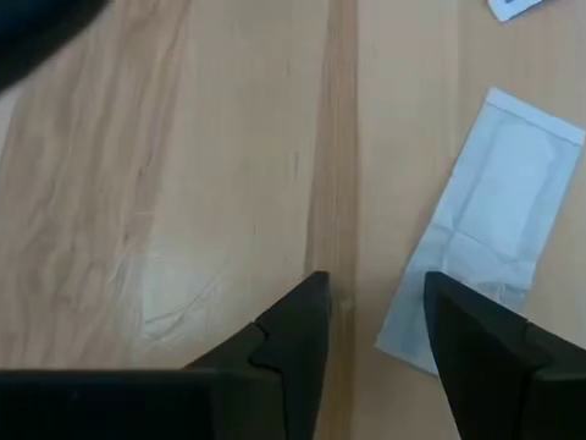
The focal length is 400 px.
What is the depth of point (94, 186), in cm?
11.2
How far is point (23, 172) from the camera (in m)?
0.111
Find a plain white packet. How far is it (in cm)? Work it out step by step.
Location: (482, 242)
Edge pixels: (433, 216), (534, 264)
Size in the image = sqrt((534 - 433)^2 + (264 - 216)^2) = 112 px
Physical size ≈ 3.4 cm
Distance from the camera = focal length * physical size / size in the image = 400 * 3.4 / 112 = 12.1 cm
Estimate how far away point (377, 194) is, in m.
0.117
